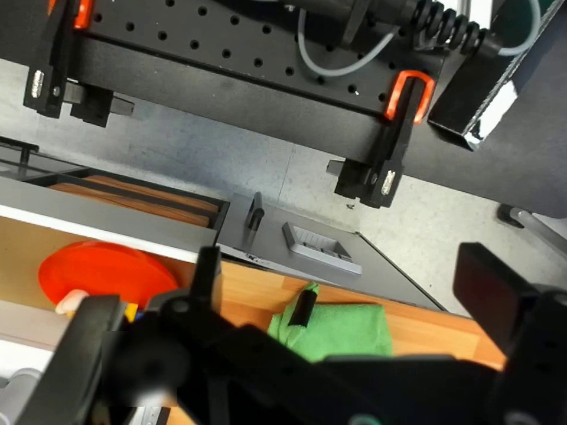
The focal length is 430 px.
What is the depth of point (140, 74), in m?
0.363
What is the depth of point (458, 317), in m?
0.535
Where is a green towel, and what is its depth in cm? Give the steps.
Location: (344, 331)
Edges: (268, 328), (390, 336)
Size in the image = √((390 − 268)² + (336 − 328)²) = 122 px
True size ≈ 14.4 cm
Distance from the camera = focal length × true size ÷ size in the image = 430 × 14.4 ÷ 122 = 50.8 cm
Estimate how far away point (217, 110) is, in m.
0.370
